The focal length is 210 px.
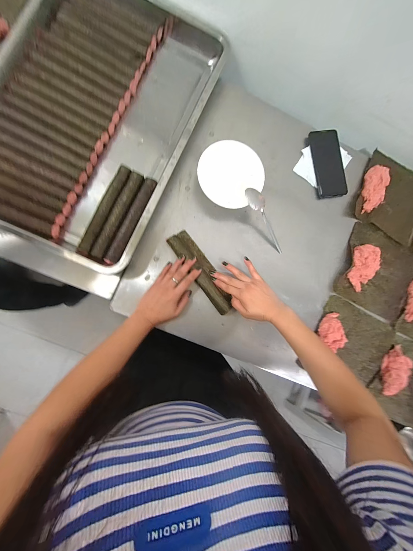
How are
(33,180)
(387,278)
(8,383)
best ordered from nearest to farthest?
(33,180), (387,278), (8,383)

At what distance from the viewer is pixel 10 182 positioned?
409 mm

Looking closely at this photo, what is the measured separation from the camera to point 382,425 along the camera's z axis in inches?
10.76

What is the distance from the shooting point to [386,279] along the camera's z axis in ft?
1.763

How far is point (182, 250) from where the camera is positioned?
1.490 ft

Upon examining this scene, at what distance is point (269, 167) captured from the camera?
52.0 cm

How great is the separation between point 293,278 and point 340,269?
119 mm

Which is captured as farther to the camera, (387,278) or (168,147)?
(387,278)

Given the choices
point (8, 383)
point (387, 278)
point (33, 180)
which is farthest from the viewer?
point (8, 383)

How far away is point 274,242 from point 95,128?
18.23 inches

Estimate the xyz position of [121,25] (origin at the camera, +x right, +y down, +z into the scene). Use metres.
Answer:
(-0.184, -0.541, 0.457)

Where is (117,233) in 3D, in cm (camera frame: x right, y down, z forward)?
(-18.4, -8.8, 43.8)

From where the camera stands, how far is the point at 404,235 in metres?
0.540

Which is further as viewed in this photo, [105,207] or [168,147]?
[168,147]

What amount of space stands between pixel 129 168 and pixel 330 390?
0.557m

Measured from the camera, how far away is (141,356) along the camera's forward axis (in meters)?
0.598

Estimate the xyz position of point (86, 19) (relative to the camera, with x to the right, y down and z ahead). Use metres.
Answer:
(-0.254, -0.542, 0.448)

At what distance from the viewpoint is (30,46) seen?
0.427 m

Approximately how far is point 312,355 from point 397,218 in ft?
1.493

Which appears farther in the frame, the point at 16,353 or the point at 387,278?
the point at 16,353

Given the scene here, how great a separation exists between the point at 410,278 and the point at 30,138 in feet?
3.016

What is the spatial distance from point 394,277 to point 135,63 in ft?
2.580

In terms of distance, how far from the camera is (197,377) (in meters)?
0.555
